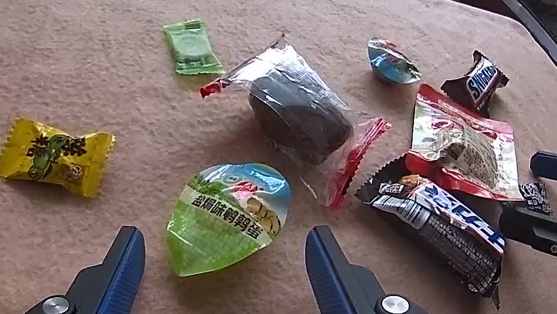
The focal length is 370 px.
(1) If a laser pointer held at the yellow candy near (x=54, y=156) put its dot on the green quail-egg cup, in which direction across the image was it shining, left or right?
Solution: Right.
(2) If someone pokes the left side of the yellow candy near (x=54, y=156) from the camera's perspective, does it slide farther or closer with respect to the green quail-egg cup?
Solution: Closer.
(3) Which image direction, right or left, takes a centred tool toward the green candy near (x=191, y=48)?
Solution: Left.
